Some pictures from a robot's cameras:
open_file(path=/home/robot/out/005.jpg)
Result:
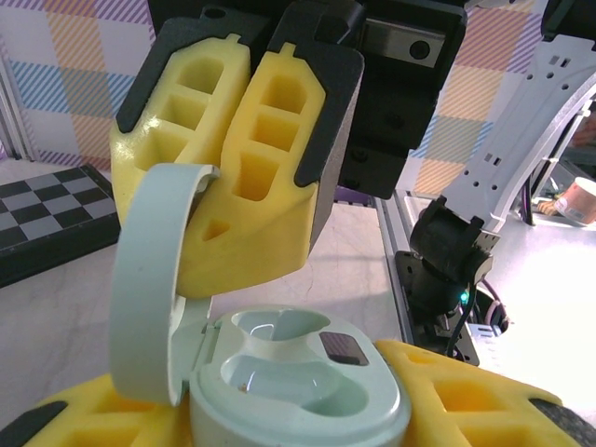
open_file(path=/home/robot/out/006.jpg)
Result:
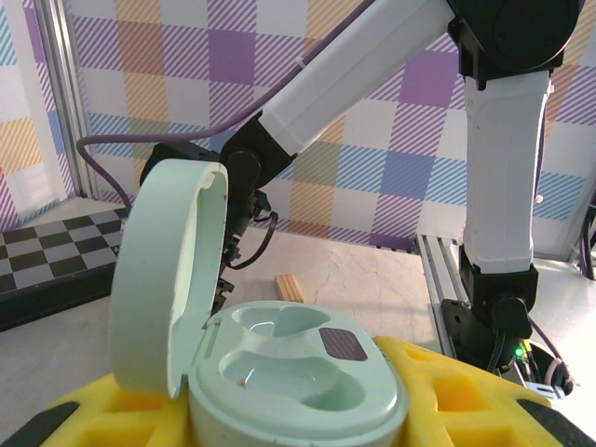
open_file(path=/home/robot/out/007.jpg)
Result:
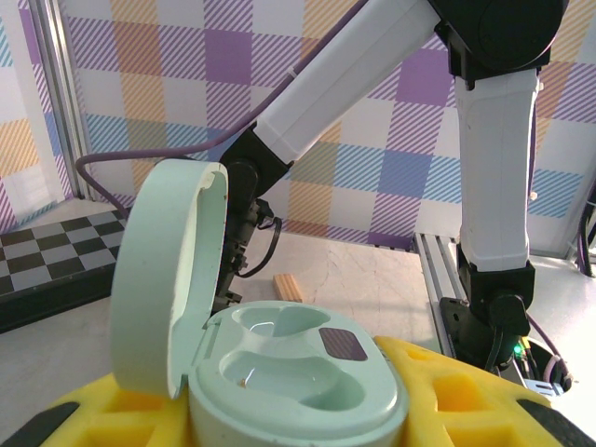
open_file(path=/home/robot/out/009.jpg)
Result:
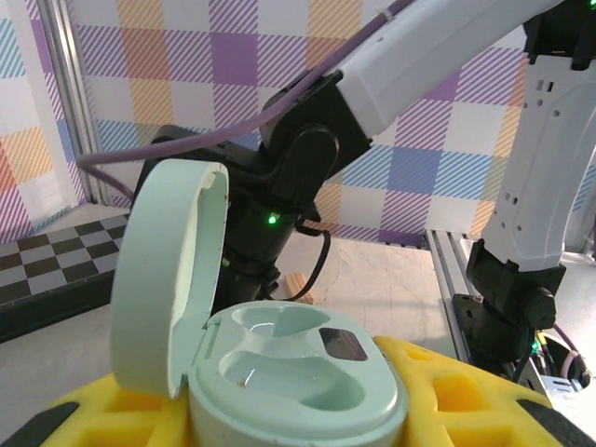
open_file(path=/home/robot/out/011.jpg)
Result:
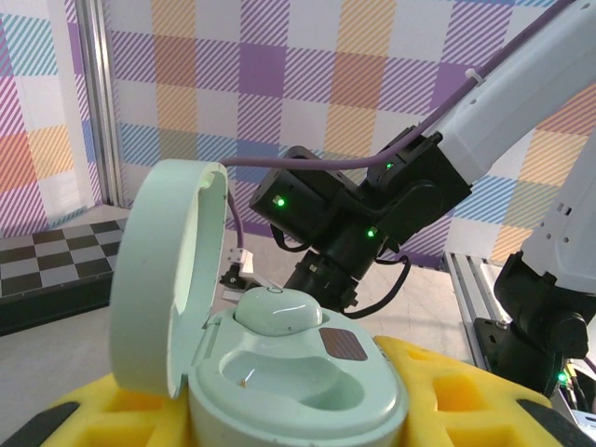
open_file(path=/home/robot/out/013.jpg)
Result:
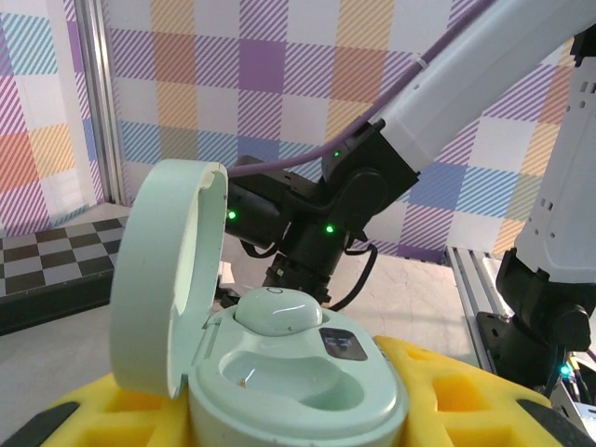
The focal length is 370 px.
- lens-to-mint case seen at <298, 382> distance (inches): 3
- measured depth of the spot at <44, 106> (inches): 25
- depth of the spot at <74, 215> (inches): 30
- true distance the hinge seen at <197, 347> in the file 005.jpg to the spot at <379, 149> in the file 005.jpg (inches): 4
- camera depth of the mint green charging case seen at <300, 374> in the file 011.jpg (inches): 3
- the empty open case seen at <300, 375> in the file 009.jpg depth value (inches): 3
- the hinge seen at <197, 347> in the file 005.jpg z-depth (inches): 3
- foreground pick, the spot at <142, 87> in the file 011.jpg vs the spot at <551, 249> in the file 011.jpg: spot at <551, 249> in the file 011.jpg
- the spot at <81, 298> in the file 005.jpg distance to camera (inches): 17
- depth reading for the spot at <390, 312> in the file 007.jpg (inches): 21
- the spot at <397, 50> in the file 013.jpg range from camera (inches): 24
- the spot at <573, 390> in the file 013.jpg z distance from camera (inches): 17
